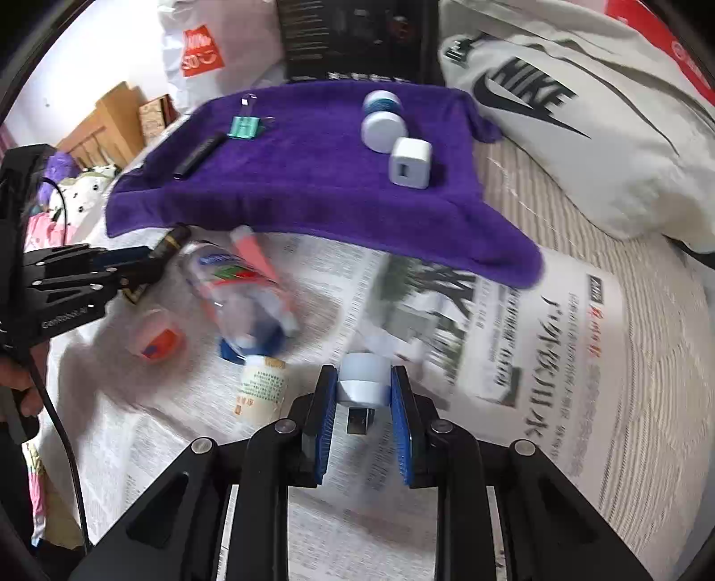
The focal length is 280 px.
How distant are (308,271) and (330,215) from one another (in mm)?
37

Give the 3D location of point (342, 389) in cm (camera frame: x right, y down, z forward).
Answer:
(-0.8, 3.4, 10.5)

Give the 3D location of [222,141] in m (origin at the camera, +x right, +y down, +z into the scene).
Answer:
(-0.161, -0.186, 0.243)

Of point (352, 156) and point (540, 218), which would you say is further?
point (352, 156)

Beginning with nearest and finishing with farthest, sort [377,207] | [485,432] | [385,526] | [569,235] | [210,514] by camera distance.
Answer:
[210,514] → [385,526] → [485,432] → [377,207] → [569,235]

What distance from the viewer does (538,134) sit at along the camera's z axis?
0.180 m

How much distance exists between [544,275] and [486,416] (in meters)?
0.097

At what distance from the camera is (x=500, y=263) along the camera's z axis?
0.473ft

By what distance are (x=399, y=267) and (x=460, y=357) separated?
6.4 cm

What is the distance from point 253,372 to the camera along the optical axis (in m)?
0.113

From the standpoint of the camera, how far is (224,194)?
0.157m

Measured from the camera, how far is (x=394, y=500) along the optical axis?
102 millimetres

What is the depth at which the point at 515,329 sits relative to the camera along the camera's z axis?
0.456 ft

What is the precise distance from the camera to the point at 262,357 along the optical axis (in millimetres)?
116

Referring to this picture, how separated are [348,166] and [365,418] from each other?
0.186 m

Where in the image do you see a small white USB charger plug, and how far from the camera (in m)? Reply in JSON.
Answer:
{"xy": [363, 380], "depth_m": 0.105}

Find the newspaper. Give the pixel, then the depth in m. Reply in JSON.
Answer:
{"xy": [559, 358], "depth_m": 0.127}

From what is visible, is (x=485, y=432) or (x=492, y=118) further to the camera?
(x=492, y=118)

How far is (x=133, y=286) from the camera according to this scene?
14.9 cm
